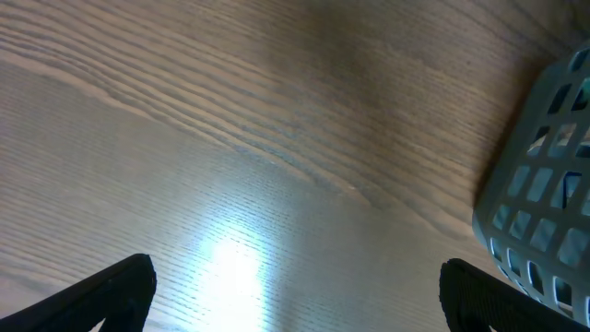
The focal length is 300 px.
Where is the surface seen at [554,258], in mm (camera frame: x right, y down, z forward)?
(163, 58, 187)

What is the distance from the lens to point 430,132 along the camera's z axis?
0.287 meters

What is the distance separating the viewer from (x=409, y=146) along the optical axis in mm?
288

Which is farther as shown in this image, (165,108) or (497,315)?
(165,108)

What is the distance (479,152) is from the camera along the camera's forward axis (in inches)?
11.46

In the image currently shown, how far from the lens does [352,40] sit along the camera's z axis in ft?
0.899

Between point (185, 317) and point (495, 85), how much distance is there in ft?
1.246

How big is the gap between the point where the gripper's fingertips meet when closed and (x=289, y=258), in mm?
208

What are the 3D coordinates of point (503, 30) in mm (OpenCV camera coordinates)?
(195, -128, 279)

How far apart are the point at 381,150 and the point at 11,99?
34.2cm

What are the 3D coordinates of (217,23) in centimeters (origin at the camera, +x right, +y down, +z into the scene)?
(-7.1, -12.9, 26.8)

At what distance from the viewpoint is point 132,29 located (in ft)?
0.869

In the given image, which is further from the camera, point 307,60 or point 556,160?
point 307,60

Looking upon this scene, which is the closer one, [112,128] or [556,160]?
[556,160]

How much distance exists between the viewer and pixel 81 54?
0.266 m

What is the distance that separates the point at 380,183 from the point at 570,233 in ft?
0.463

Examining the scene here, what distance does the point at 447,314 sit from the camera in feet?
0.298

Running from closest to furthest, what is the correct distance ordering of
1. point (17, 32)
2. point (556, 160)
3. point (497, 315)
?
point (497, 315), point (556, 160), point (17, 32)

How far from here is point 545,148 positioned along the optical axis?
228mm

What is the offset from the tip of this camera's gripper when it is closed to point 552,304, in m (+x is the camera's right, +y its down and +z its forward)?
(0.163, 0.054, 0.092)

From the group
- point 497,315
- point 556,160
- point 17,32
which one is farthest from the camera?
point 17,32

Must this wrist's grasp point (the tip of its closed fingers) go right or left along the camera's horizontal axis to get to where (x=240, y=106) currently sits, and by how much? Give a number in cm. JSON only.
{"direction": "left", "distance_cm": 5.1}

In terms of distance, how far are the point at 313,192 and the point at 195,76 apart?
15.3 centimetres

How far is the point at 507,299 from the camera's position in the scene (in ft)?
0.216

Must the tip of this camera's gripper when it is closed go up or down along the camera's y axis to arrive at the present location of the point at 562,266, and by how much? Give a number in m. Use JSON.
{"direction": "down", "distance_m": 0.027}

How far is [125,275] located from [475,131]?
0.309 m

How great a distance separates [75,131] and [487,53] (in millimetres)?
392
